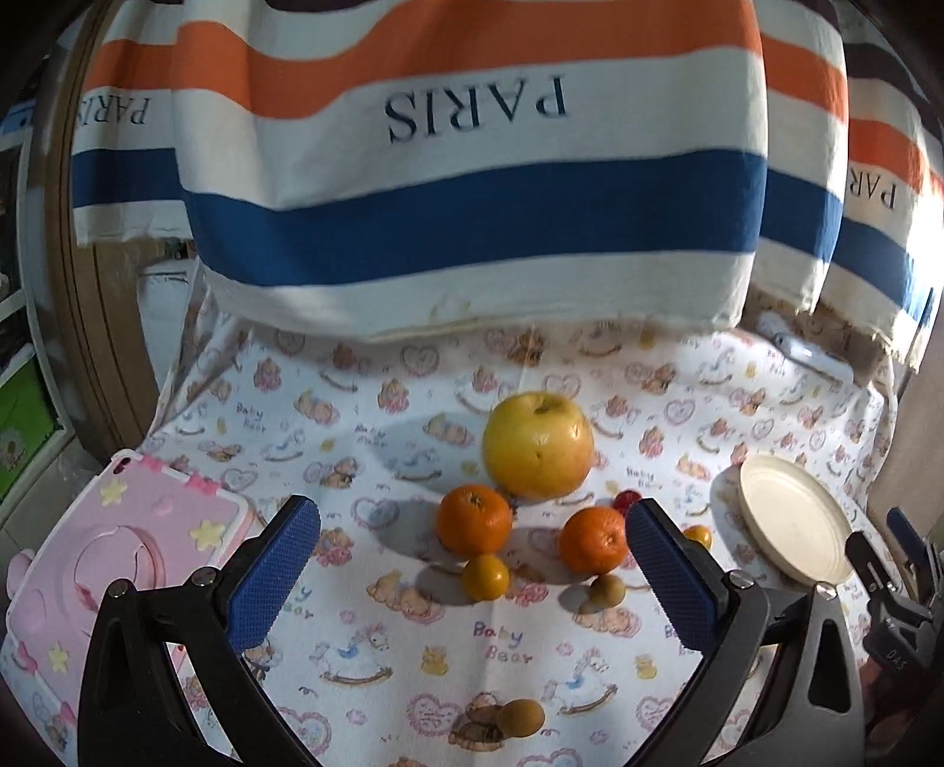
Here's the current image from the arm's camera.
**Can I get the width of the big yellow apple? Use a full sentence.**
The span of the big yellow apple from edge to edge is 8.3 cm.

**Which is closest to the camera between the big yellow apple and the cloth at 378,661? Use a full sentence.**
Between the big yellow apple and the cloth at 378,661, the lens is nearest to the cloth.

